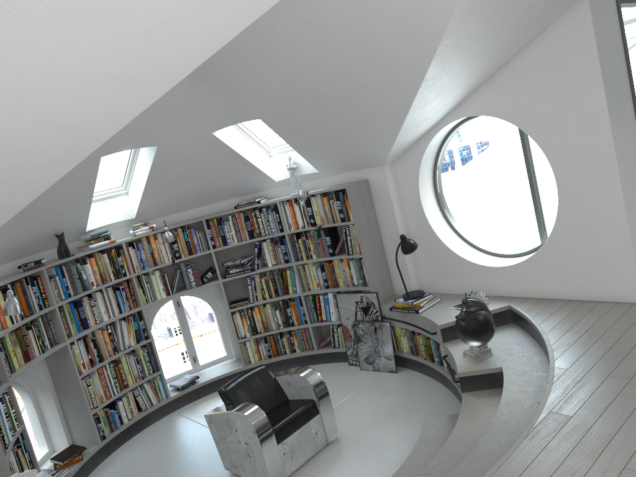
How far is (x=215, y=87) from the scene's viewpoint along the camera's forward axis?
190 inches

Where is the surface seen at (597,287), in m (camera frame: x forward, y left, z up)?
(4.65, -2.36, -0.56)

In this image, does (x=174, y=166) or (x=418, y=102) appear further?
(x=174, y=166)

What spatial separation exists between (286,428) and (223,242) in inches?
105

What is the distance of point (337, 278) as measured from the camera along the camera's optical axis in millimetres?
6376

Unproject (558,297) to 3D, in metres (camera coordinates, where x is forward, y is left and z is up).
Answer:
(4.94, -2.15, -0.68)

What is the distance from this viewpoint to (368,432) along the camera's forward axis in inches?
191

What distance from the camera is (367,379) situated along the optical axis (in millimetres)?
5895

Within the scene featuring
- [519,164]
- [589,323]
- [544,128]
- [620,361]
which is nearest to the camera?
[620,361]

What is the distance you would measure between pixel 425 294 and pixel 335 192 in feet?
4.75

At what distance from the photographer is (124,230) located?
6.42 m

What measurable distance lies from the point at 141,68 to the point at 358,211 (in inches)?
155

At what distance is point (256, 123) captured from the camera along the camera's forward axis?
65.2 ft

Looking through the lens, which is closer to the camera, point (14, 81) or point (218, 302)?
point (14, 81)

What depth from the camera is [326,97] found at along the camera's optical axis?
4586 mm

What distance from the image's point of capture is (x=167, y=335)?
31.4 metres

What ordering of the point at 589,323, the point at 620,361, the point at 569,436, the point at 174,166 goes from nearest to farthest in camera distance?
the point at 569,436 → the point at 620,361 → the point at 589,323 → the point at 174,166

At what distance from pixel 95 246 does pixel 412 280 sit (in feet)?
11.2

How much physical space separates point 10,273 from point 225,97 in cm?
272

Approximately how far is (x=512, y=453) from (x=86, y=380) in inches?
169

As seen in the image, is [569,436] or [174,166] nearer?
[569,436]

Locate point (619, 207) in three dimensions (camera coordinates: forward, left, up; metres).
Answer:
(4.35, -2.38, 0.11)

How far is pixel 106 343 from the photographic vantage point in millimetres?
5854
